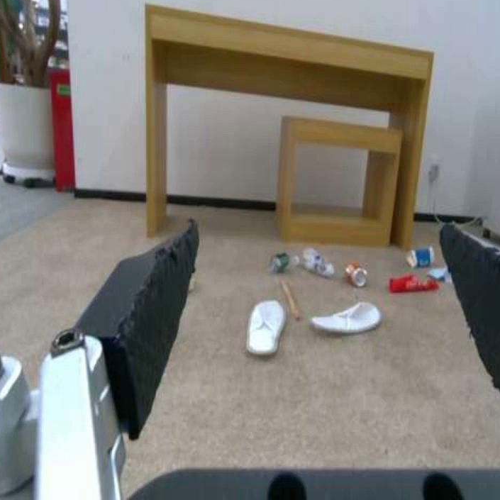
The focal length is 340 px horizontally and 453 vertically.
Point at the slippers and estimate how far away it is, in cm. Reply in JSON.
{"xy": [266, 328], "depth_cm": 96.2}
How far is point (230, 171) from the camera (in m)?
2.209
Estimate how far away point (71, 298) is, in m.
1.048
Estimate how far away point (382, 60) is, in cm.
162.7
